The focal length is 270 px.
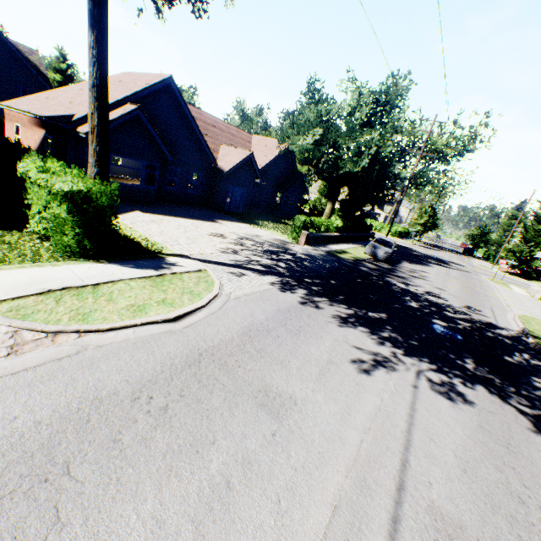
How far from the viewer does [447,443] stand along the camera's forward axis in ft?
16.0

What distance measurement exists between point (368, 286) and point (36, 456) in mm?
12808

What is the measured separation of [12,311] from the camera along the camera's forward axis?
4.89 meters

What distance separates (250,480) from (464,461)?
3795 mm

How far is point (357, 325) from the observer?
8594 millimetres

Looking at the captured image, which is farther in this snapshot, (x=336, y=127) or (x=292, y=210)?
(x=292, y=210)

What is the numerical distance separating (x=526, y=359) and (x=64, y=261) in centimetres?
1541

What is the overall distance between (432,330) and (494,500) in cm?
665

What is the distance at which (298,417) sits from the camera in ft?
14.8

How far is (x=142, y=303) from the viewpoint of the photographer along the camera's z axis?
247 inches

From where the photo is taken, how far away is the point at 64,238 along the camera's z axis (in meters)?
7.27

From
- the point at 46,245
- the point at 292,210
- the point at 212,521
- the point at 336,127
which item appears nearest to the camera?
the point at 212,521

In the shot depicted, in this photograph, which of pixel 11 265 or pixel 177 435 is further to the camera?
pixel 11 265

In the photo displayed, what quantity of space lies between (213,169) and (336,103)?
1308cm

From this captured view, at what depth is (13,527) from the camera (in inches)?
96.2

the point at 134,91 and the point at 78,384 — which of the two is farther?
the point at 134,91

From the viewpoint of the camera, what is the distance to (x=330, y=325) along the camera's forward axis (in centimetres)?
803

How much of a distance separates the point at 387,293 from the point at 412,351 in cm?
538

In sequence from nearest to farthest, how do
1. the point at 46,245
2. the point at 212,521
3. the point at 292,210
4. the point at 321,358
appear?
the point at 212,521, the point at 321,358, the point at 46,245, the point at 292,210

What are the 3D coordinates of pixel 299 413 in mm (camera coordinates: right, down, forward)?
(494, 2429, 4586)

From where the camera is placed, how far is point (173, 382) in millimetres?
4473

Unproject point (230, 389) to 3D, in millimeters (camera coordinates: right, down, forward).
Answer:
(-695, 2055, 4680)

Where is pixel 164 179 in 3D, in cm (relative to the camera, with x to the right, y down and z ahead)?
(-760, -651, 1939)
